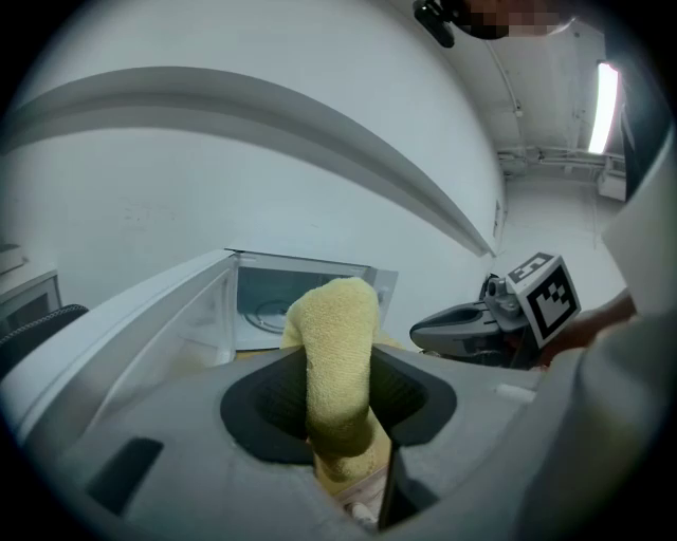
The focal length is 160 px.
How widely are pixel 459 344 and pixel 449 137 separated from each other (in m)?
1.31

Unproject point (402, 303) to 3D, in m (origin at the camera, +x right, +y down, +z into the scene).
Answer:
(0.462, 0.258, 1.084)

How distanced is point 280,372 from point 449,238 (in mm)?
1589

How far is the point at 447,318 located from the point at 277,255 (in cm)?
31.6

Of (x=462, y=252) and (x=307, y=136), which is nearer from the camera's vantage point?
(x=307, y=136)

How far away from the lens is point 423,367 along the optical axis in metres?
0.07

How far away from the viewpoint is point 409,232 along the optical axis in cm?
95.0

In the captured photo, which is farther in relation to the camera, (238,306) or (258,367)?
(238,306)

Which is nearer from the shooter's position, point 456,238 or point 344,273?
point 344,273

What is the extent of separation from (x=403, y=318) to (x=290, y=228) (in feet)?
3.39

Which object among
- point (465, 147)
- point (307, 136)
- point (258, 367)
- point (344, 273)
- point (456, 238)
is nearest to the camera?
point (258, 367)

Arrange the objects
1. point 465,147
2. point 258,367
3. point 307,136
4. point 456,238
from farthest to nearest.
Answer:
point 456,238 > point 465,147 > point 307,136 > point 258,367

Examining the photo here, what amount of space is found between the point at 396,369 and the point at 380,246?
815 mm

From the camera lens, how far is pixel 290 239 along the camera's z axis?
0.61m

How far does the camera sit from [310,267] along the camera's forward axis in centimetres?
35.5

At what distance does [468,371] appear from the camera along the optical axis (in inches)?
2.12

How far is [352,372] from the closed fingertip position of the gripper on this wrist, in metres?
0.02

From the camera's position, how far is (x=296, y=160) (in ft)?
1.76

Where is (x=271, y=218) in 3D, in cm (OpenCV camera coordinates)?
(-24.7, -18.5, 55.3)

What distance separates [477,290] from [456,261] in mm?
1493

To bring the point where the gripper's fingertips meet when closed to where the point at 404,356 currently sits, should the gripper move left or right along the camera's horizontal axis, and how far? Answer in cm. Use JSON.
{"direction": "right", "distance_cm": 3.0}

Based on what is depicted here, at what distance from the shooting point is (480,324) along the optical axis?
129 millimetres

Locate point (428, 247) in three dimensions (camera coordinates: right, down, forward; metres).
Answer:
(0.682, -0.152, 1.101)

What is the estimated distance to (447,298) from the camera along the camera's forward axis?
1.54 meters

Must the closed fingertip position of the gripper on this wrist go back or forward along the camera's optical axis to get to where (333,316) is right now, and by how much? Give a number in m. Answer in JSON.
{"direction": "back", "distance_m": 0.020}

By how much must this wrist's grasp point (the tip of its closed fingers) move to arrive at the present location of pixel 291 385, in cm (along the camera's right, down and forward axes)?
(-3.7, 1.9, -2.7)

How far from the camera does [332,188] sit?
64.0 cm
